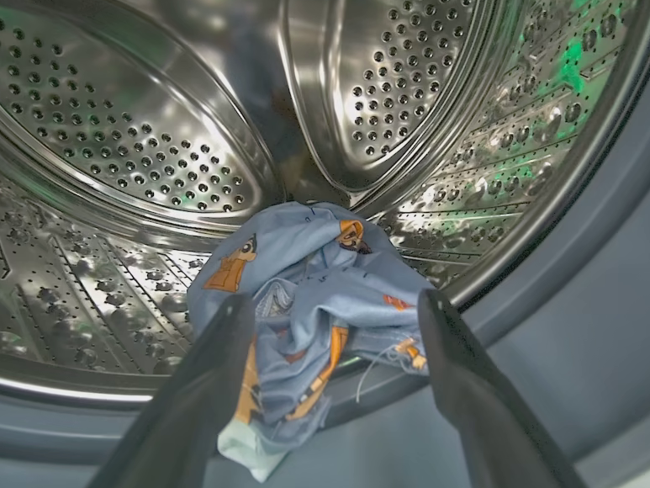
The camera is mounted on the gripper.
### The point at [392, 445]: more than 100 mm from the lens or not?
yep

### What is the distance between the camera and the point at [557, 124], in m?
approximately 0.296 m

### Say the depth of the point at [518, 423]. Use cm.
approximately 6.3 cm

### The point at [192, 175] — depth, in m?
approximately 0.434 m

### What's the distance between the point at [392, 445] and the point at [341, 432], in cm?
approximately 2.5 cm

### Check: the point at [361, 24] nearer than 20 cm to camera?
nope

